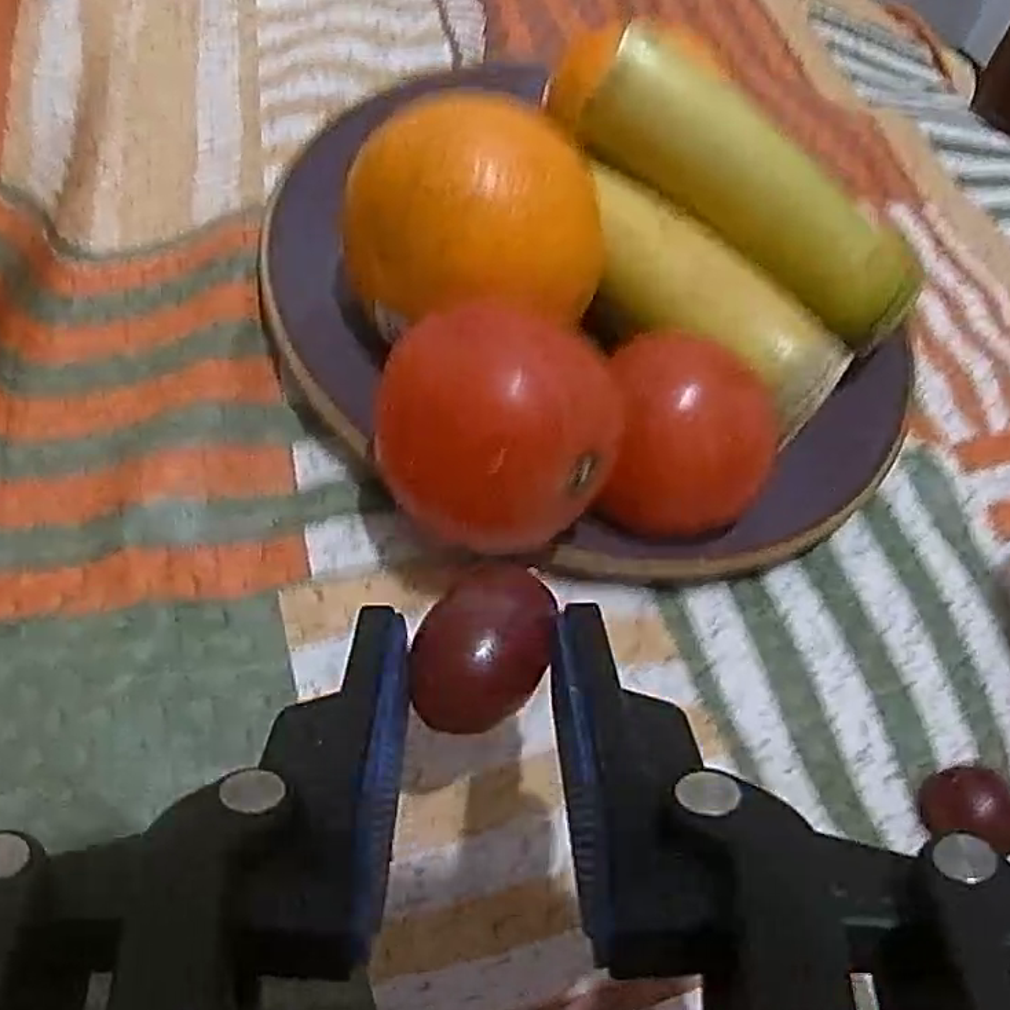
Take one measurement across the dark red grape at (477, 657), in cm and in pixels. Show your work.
Real span ~ 2.7 cm
Endpoints: (442, 729), (522, 568)
Span in pixels = sqrt((522 - 442)**2 + (729 - 568)**2) = 180 px
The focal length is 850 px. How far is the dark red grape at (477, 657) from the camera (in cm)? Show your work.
Depth = focal length * real span / span in pixels = 850 * 2.7 / 180 = 12.8 cm
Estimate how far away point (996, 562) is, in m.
0.204
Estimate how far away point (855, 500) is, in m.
0.199
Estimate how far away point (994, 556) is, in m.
0.205
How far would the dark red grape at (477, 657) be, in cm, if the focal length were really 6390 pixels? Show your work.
Depth = focal length * real span / span in pixels = 6390 * 2.7 / 180 = 95.8 cm
